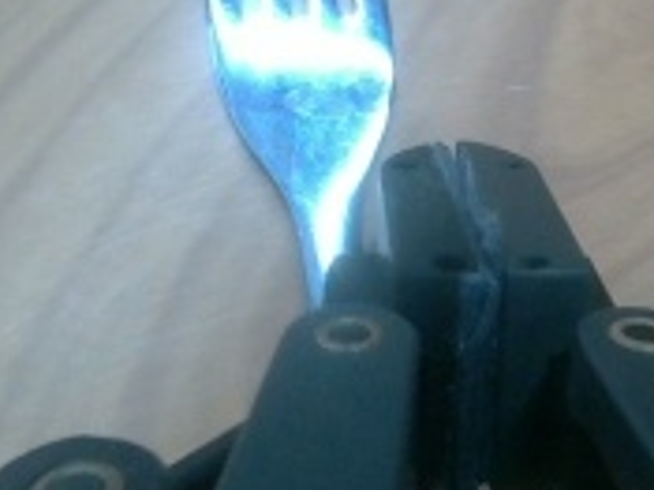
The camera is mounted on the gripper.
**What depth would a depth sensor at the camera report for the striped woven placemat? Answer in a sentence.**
I don't see a striped woven placemat.

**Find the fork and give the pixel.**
(300,69)

